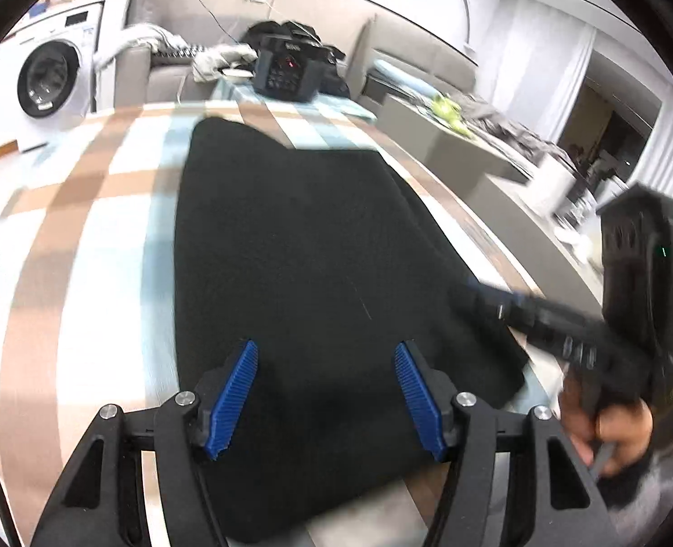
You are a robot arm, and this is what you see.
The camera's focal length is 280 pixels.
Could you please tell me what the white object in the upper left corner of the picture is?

It is a front-loading washing machine.

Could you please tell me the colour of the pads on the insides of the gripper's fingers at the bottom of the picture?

The pads are blue.

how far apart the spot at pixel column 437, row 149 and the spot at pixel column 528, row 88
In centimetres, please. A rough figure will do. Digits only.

369

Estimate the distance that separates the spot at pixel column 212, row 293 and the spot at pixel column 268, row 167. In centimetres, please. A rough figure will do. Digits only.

17

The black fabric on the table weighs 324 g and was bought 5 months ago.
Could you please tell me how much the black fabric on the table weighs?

324 g

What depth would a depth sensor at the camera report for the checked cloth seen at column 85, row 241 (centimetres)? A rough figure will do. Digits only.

17

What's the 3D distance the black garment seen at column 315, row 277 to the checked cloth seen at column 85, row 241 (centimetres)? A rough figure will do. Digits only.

21

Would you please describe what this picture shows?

A piece of black fabric lies on a table with a checked cloth in a room, with a gripper in the foreground, another gripper at the right, and a washing machine and a dark appliance in the background.

